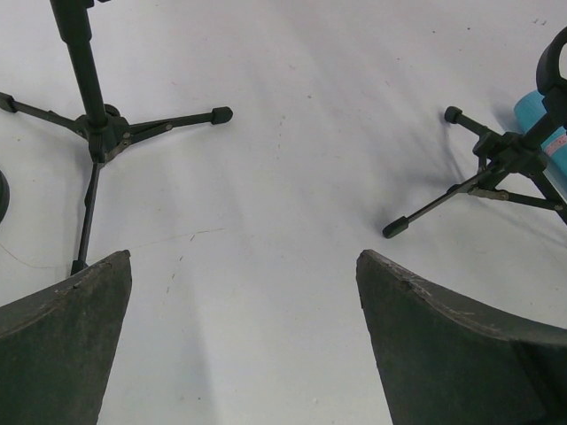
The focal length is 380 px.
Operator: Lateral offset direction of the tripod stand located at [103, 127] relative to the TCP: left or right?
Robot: left
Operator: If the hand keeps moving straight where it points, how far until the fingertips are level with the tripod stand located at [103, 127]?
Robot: about 6.2 in
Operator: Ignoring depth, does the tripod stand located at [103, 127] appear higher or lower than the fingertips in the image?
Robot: higher
